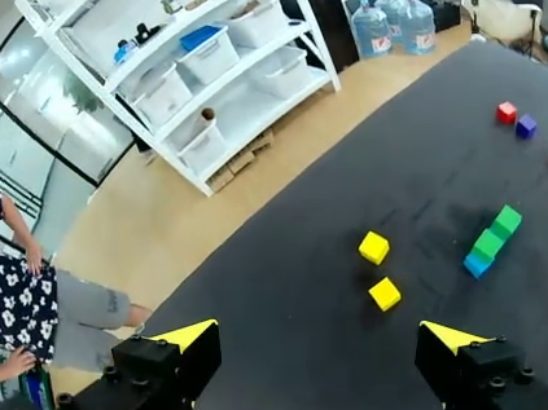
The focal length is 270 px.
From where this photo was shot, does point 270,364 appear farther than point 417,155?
No

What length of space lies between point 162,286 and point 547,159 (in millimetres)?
1781

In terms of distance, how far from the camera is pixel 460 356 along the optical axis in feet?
0.198

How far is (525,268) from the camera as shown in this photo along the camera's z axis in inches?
9.78

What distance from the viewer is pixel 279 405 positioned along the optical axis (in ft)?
1.037

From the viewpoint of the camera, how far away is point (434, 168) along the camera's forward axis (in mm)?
391

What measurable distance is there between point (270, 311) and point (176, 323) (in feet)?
0.667

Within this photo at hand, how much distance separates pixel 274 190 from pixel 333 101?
725 mm

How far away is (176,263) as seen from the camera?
1.555 meters

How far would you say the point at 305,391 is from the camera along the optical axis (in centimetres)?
31.3

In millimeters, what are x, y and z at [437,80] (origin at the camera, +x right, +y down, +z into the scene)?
(349, -289, 484)

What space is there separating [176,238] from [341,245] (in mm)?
1453

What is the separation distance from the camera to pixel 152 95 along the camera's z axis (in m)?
1.176

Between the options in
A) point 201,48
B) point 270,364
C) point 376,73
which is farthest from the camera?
point 376,73

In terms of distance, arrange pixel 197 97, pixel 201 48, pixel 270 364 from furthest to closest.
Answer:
pixel 197 97
pixel 201 48
pixel 270 364

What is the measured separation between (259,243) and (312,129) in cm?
127.5

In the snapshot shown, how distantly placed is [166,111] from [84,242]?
191.9 cm

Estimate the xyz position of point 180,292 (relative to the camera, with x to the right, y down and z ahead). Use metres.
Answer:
(-0.188, 0.168, 0.496)

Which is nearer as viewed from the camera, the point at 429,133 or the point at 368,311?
the point at 368,311

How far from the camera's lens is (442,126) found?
423 millimetres

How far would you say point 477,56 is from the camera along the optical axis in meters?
0.474

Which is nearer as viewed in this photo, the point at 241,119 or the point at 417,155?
the point at 417,155

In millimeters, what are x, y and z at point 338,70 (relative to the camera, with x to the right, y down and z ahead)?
(433, -987, 1770)
